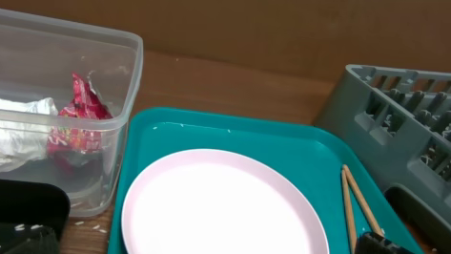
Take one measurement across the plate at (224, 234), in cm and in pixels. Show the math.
Real size ≈ 18.4 cm
Edges: (122, 227), (322, 227)
Apparent size = 322 - 122 = 200 px
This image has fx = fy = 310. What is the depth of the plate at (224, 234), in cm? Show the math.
Depth = focal length * real size / apparent size = 310 * 18.4 / 200 = 28.5 cm
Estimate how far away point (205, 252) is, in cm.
26.6
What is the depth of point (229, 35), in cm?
59.2
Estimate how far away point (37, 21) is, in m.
0.335
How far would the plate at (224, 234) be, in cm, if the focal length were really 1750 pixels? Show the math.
Depth = focal length * real size / apparent size = 1750 * 18.4 / 200 = 161.0 cm
